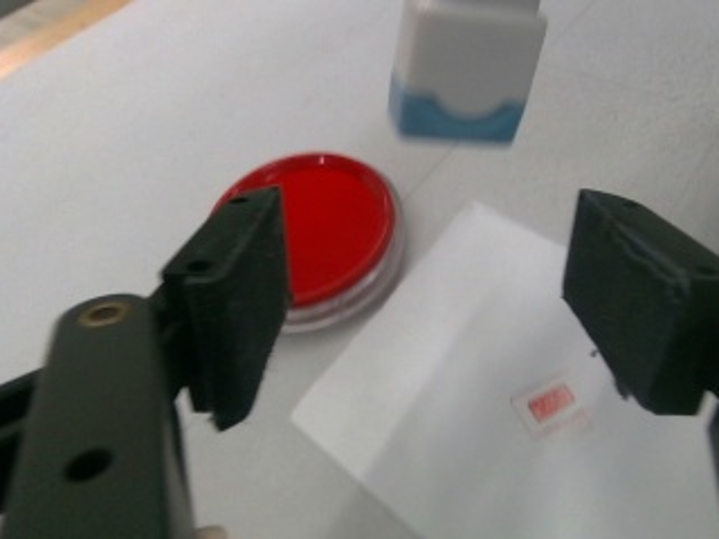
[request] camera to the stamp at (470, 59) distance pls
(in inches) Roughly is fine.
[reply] Approximately 3 inches.
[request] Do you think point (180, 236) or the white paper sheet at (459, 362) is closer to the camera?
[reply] The white paper sheet at (459, 362).
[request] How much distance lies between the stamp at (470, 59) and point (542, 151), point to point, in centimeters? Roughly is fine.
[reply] Approximately 13 centimeters.
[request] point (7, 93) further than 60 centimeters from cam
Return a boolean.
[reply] False
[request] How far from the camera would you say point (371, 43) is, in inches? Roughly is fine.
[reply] Approximately 11 inches.
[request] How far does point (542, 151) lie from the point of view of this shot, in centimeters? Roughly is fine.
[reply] Approximately 21 centimeters.
